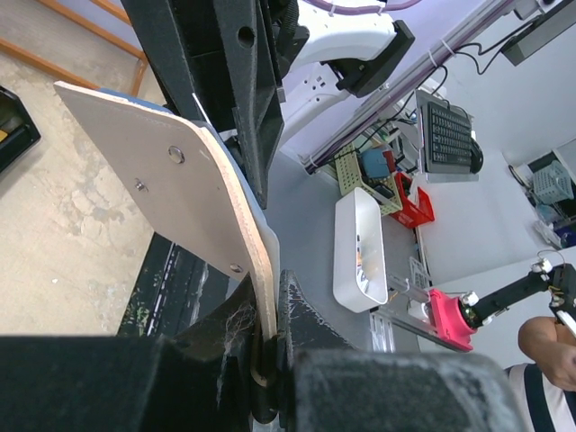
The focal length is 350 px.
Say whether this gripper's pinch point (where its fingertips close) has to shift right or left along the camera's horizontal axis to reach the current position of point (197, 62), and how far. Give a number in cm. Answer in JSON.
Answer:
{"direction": "left", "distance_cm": 3.8}

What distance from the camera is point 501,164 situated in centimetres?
304.2

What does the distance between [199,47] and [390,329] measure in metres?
0.859

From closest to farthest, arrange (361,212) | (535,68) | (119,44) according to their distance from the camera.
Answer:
(119,44)
(361,212)
(535,68)

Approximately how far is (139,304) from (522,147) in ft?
10.852

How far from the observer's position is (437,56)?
748 millimetres

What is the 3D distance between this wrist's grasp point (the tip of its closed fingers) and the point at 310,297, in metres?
0.622

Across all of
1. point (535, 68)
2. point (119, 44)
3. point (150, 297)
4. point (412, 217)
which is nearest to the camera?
point (150, 297)

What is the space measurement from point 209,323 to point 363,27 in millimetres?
412

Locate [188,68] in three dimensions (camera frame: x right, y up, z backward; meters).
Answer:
(-0.049, 0.071, -0.164)

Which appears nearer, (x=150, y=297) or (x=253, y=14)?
(x=253, y=14)

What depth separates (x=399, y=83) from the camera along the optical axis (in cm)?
80.9

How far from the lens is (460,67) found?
7.985ft

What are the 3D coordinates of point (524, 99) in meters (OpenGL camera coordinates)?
(1.728, 0.892, -2.580)

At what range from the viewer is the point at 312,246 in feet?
2.782

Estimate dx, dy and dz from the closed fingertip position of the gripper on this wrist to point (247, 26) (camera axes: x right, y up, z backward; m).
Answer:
(-0.013, 0.116, -0.016)

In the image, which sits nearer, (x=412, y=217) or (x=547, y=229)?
(x=547, y=229)

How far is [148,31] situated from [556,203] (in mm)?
3297

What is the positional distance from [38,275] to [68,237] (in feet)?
0.223

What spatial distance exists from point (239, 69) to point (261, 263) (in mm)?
105

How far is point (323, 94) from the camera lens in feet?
1.764

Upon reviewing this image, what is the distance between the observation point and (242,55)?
16.5cm

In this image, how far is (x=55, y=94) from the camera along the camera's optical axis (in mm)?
587

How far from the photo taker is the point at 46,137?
0.542 meters

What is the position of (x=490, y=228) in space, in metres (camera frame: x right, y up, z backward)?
(1.632, -0.074, -2.857)

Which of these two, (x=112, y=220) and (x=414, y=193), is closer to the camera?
(x=112, y=220)

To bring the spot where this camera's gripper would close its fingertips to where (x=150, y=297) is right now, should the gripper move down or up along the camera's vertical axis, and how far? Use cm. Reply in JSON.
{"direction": "down", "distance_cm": 9.5}
